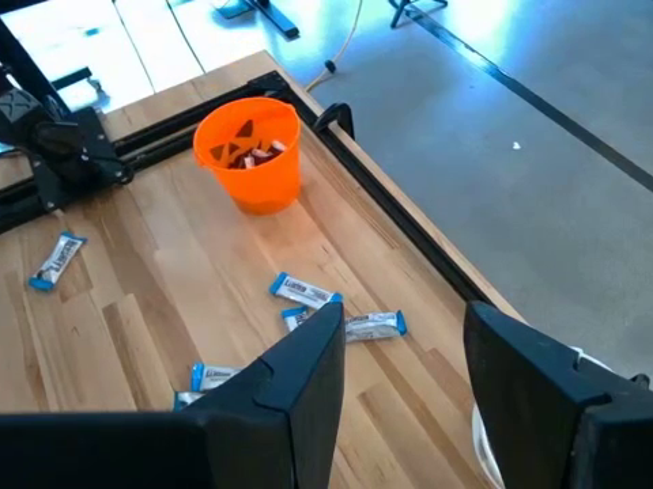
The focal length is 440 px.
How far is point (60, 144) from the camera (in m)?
0.625
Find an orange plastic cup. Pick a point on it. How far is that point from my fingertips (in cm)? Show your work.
Where the fingertips would meet: pixel (412, 319), depth: about 10.9 cm
Orange plastic cup: pixel (256, 121), depth: about 67.4 cm
Ahead = object depth - fingertip depth = 67.4 - 10.9 = 56.5 cm
Right of the fingertips: about -18.4 cm
Down from the fingertips: about -20.7 cm
Straight-line distance = sqrt(ahead^2 + right^2 + down^2) = sqrt(56.5^2 + (-18.4)^2 + (-20.7)^2) = 62.9 cm
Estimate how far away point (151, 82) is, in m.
2.250
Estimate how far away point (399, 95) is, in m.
2.155
